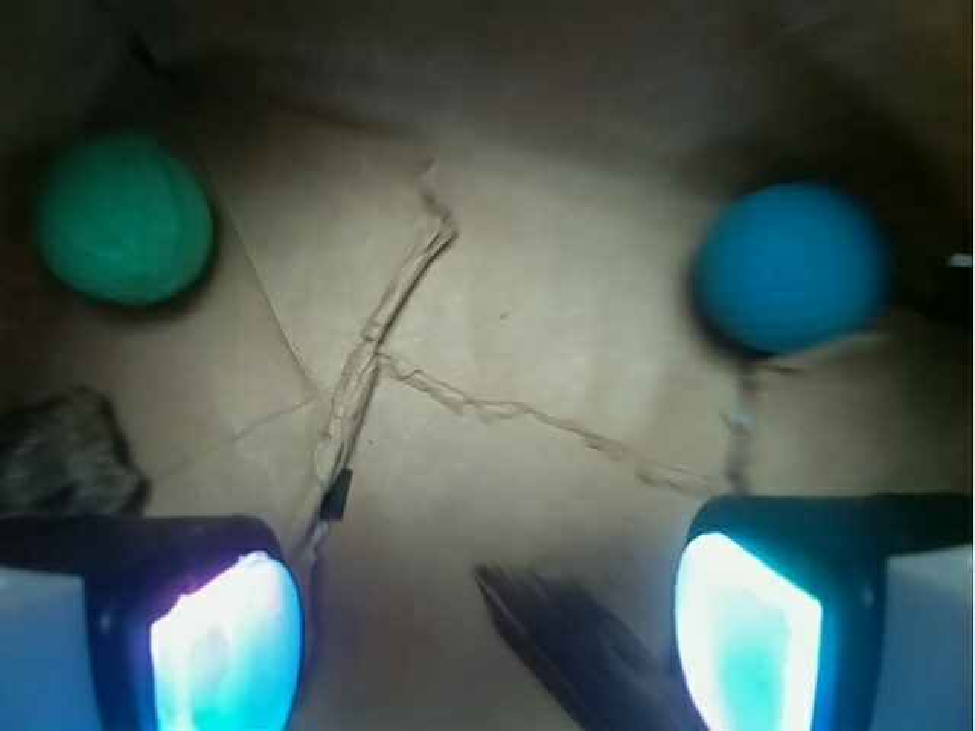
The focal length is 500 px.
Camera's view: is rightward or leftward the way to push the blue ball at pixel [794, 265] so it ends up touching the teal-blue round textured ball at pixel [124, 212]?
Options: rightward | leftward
leftward
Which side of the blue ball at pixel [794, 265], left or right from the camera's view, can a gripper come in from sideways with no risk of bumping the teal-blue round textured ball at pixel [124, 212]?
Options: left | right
right
